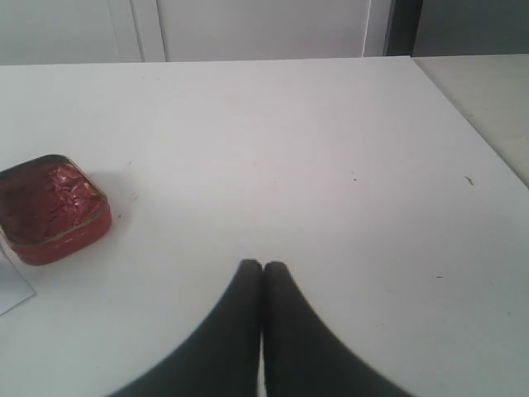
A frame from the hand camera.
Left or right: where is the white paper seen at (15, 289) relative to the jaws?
left

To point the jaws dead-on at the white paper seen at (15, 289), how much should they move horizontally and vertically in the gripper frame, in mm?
192 left, 119 down

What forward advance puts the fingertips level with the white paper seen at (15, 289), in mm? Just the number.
173

